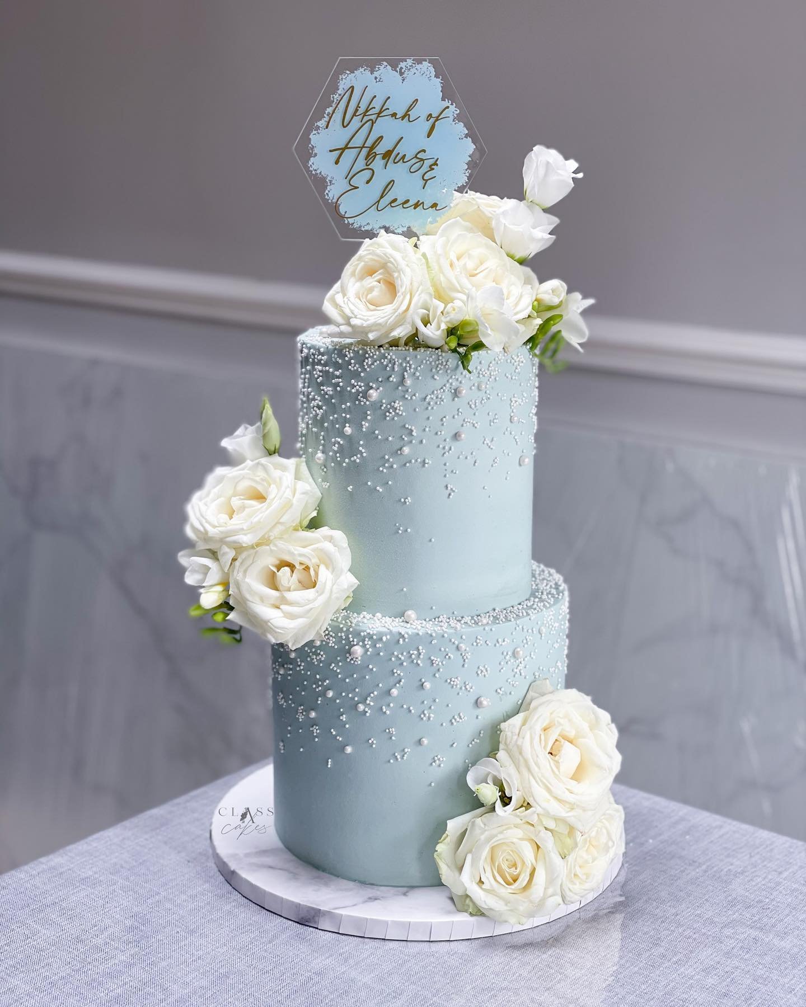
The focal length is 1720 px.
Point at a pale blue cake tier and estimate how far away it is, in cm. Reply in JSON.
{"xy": [399, 727], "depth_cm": 117.8}
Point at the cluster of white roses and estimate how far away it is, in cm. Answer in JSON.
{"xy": [468, 277], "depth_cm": 113.3}
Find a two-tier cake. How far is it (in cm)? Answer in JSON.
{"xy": [422, 576], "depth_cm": 118.0}
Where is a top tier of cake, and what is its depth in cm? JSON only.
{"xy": [422, 473], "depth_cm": 116.5}
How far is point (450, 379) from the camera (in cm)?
115.4
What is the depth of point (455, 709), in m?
1.18
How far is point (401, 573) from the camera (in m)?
1.18
